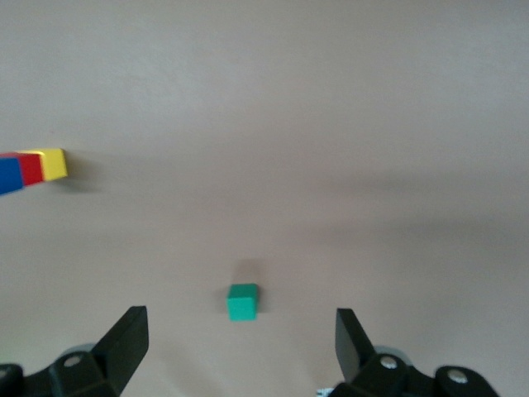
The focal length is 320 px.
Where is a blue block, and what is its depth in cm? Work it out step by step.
Pixel: (11, 182)
Edge pixels: (11, 158), (11, 191)
Size in the image = 191 − 158 = 33 px
Real size ≈ 5.0 cm
Depth = focal length × real size / size in the image = 320 × 5.0 / 33 = 48.5 cm
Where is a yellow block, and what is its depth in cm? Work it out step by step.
Pixel: (52, 156)
Edge pixels: (41, 149), (44, 179)
Size in the image = √((44 − 41)² + (179 − 149)²) = 30 px
Real size ≈ 5.3 cm
Depth = focal length × real size / size in the image = 320 × 5.3 / 30 = 56.5 cm
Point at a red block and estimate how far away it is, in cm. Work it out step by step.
Pixel: (30, 161)
Edge pixels: (19, 153), (24, 185)
Size in the image = √((24 − 19)² + (185 − 153)²) = 32 px
Real size ≈ 5.3 cm
Depth = focal length × real size / size in the image = 320 × 5.3 / 32 = 53.0 cm
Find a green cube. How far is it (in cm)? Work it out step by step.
Pixel: (241, 301)
Edge pixels: (242, 284), (242, 320)
Size in the image = 320 − 284 = 36 px
Real size ≈ 6.7 cm
Depth = focal length × real size / size in the image = 320 × 6.7 / 36 = 59.6 cm
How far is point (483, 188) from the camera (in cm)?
55.4
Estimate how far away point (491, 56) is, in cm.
49.8
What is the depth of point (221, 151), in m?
0.56
